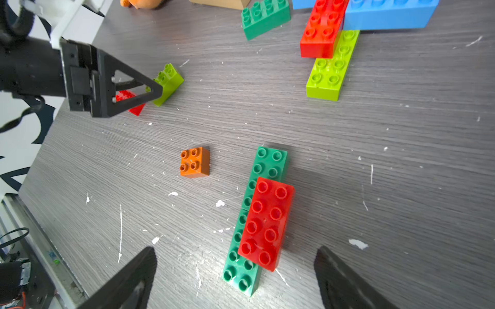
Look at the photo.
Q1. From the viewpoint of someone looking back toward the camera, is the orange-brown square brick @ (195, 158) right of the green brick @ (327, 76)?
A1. yes

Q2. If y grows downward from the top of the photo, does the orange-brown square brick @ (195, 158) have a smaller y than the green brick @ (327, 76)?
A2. no

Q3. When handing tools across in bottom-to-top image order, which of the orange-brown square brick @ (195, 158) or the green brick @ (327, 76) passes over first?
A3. the orange-brown square brick

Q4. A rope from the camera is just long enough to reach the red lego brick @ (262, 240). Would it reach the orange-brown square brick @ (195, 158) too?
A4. no

